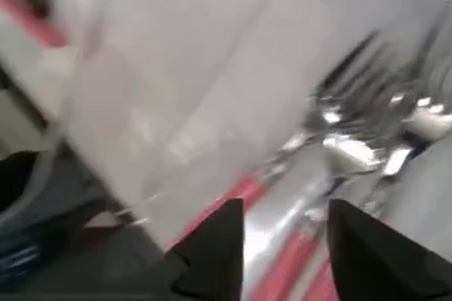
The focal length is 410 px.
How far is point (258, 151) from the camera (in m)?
0.23
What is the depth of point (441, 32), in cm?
16.0
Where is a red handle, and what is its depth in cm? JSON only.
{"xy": [285, 278], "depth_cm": 22.6}
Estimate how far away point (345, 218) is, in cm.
9.0
